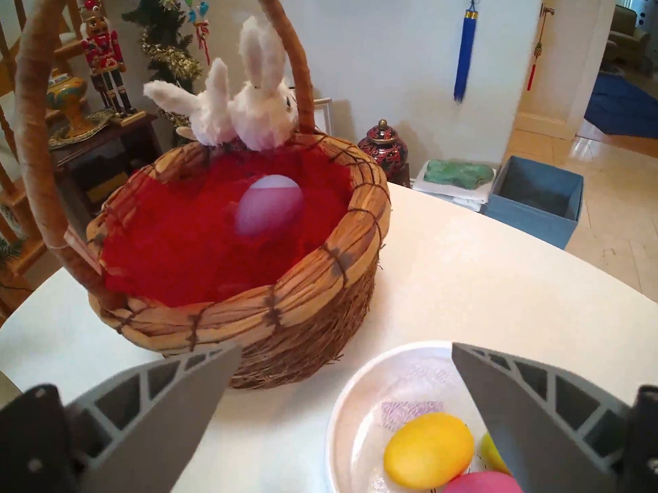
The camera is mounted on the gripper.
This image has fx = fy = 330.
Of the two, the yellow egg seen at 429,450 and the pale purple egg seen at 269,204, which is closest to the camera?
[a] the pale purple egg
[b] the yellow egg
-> b
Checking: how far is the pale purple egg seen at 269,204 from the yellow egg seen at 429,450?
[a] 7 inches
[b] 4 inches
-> a
